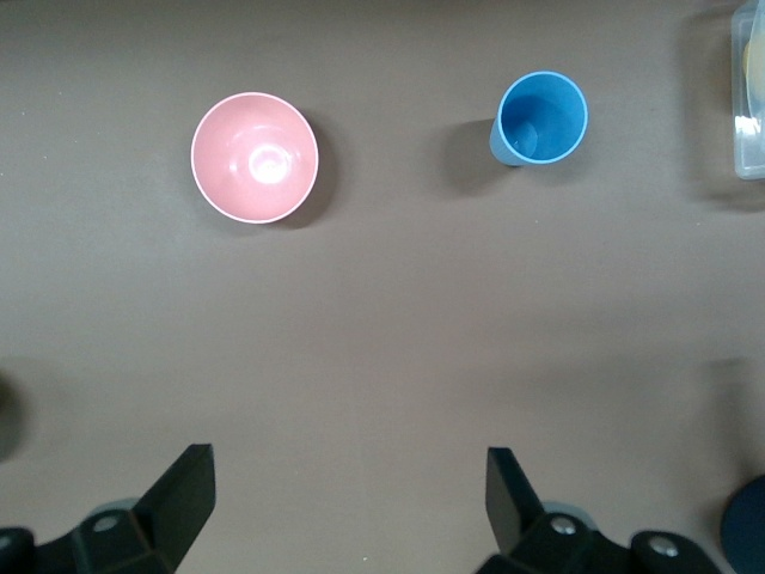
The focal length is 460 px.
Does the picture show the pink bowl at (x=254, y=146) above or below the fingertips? above
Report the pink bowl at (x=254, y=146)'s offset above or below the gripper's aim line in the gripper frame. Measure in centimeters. up: 17.8 cm
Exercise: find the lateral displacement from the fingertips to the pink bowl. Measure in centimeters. left: 13.5 cm
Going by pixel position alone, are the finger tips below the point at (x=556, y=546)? no
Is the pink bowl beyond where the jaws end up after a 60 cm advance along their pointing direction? no
